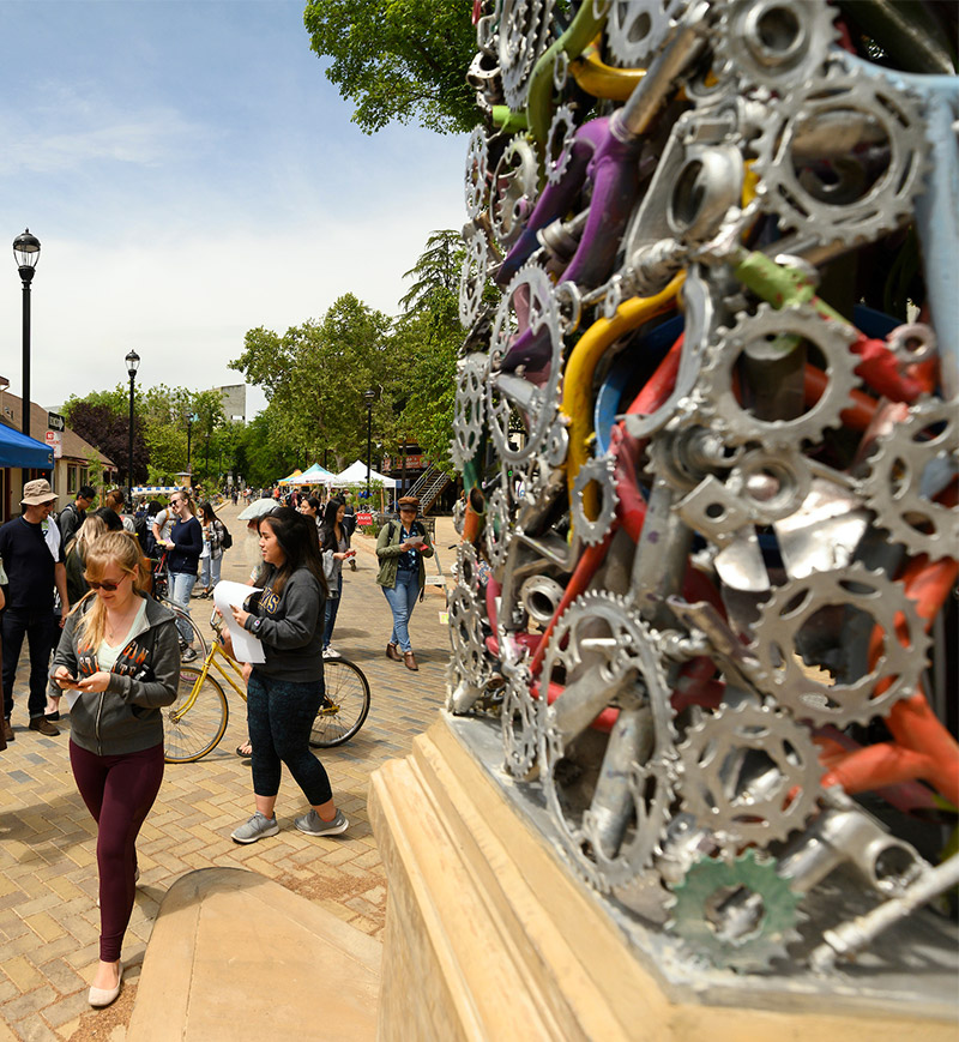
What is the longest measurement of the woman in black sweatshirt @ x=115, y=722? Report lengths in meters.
I'd guess 1.64 m.

